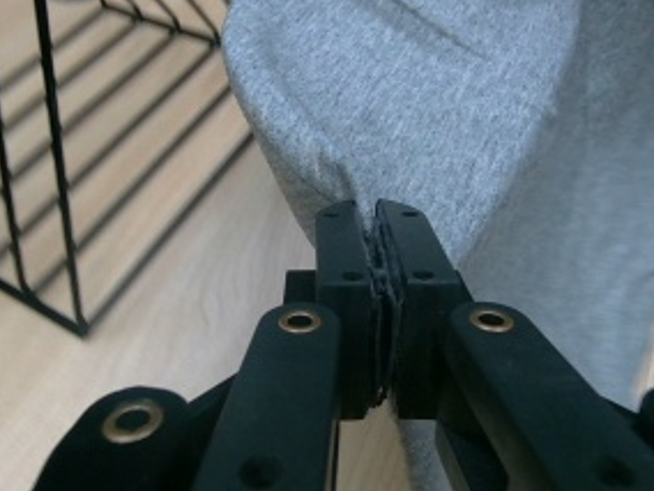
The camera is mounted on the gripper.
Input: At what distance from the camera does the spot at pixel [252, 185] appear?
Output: It's roughly 25.1 centimeters from the lens.
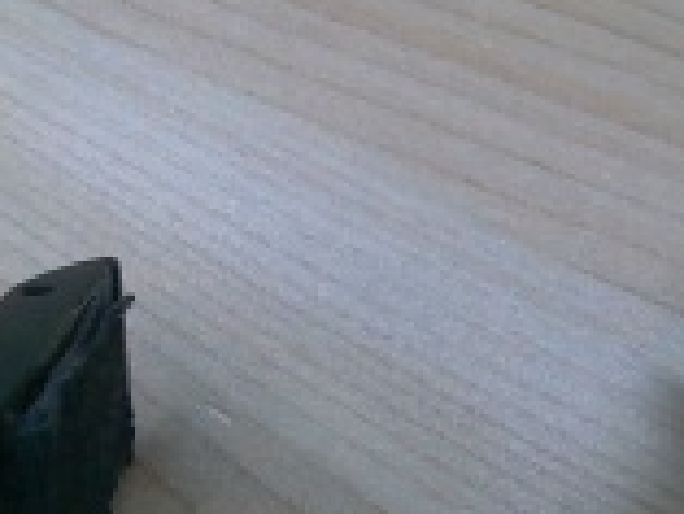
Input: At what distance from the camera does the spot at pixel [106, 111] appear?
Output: It's roughly 13.1 centimeters from the lens.
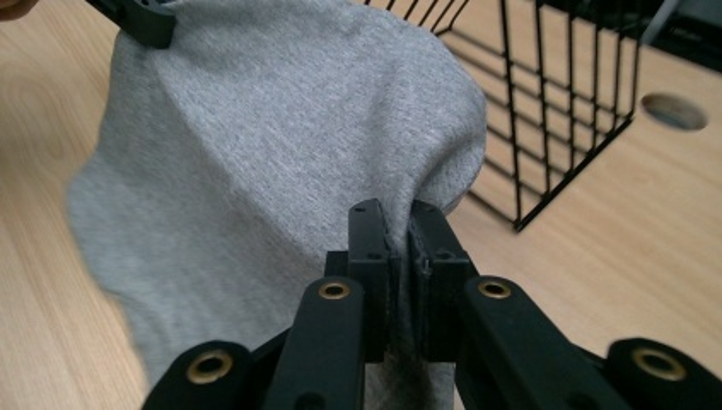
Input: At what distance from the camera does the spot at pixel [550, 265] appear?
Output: It's roughly 21.8 centimeters from the lens.
